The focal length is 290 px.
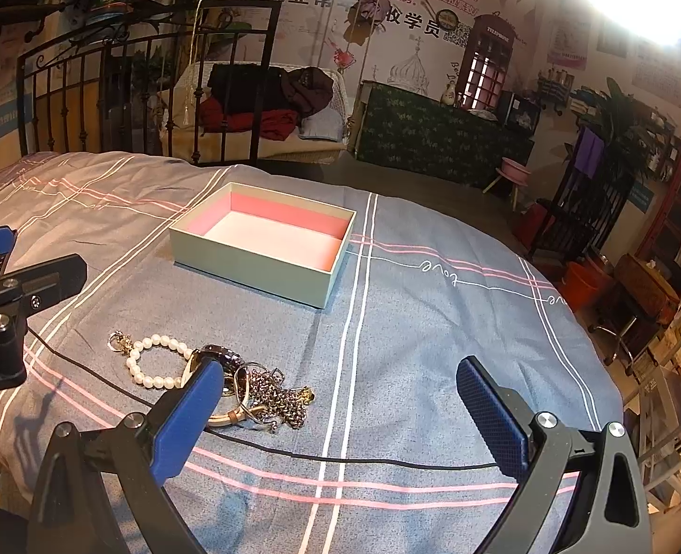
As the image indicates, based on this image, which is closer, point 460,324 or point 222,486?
point 222,486

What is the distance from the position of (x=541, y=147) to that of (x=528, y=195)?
61.2 cm

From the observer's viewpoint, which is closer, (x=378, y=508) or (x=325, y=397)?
(x=378, y=508)

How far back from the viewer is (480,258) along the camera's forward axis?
466mm

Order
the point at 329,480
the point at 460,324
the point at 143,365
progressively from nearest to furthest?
the point at 329,480
the point at 143,365
the point at 460,324

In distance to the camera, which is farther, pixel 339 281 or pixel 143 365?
pixel 339 281

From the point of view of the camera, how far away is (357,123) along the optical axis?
237.3cm

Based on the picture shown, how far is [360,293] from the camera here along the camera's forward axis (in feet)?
1.128

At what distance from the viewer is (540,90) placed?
2.108 m

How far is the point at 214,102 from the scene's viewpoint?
51.97 inches

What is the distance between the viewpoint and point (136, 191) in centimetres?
45.5

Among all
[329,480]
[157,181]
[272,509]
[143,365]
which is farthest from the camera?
[157,181]

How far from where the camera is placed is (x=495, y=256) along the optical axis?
18.76 inches

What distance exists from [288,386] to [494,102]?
3476mm

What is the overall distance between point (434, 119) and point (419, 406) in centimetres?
267.1

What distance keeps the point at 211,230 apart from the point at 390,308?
0.887 ft

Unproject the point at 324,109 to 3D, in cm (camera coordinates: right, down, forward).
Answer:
(-10.1, -105.3, 161.7)

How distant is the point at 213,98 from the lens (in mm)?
1345

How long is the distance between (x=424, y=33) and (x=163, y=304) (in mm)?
3155

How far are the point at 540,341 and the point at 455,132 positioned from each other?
2617mm

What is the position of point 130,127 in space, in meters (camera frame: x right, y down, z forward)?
(-1.219, -0.869, 1.191)

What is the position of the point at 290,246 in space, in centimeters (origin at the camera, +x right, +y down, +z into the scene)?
(-6.8, -4.1, 39.0)

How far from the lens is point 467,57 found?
7.116 ft
